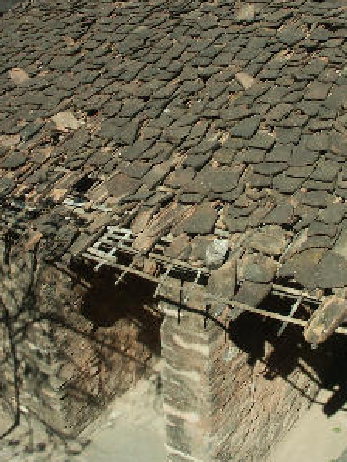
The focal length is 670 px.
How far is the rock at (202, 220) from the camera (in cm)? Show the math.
Opposite edges: (182, 223), (215, 223)
Real size ≈ 32.5 cm
Size in pixels = 215 − 182 = 33 px
Distance from the camera = focal length × real size ÷ size in pixels = 670 × 32.5 ÷ 33 = 659.8 cm
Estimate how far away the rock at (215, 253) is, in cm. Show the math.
Opposite edges: (216, 237), (216, 267)
Real size ≈ 27.4 cm
Size in pixels = 267 − 237 = 30 px
Distance from the camera = focal length × real size ÷ size in pixels = 670 × 27.4 ÷ 30 = 611.9 cm
